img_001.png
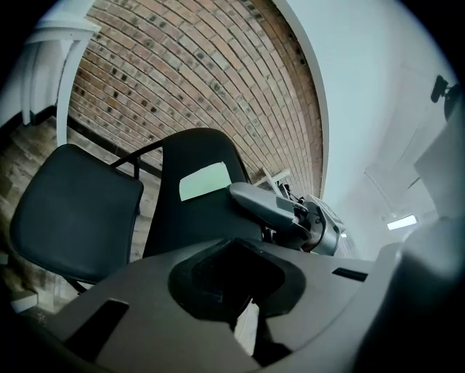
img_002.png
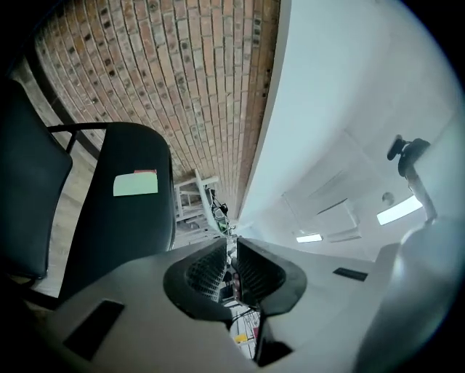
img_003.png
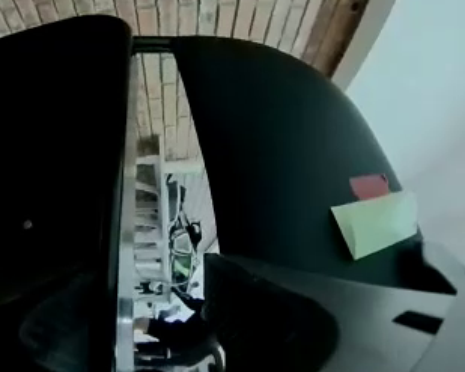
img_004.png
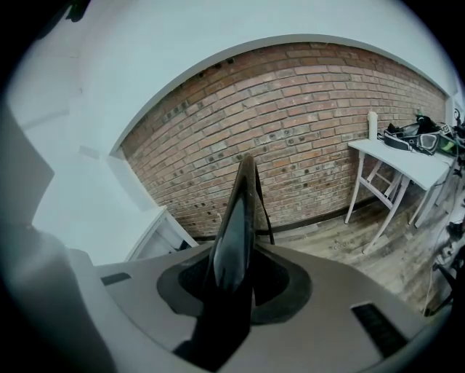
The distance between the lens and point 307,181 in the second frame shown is 235.2 centimetres.
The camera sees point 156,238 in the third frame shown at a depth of 79.5 centimetres.
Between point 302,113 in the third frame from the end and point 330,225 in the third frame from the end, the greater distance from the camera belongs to point 330,225 in the third frame from the end.
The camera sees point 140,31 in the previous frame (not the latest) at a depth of 51.0 centimetres.
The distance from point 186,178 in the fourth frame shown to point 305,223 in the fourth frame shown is 115.1 centimetres.
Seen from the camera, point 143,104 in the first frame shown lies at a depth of 44.4 centimetres.
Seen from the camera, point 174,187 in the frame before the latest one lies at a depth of 112.4 centimetres.
